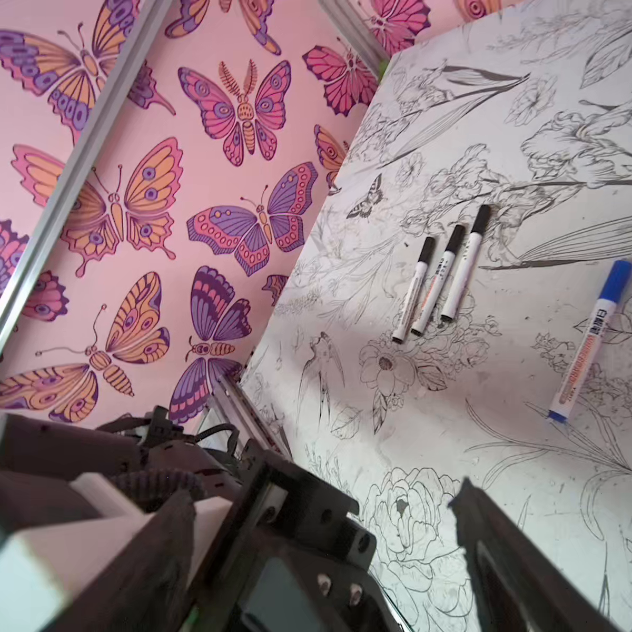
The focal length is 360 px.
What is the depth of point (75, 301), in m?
0.608
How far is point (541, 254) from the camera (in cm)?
35.8
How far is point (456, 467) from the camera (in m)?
0.346
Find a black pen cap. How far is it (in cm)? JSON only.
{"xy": [430, 242], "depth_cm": 46.1}
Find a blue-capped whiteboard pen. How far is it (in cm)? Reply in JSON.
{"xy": [560, 409], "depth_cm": 29.1}
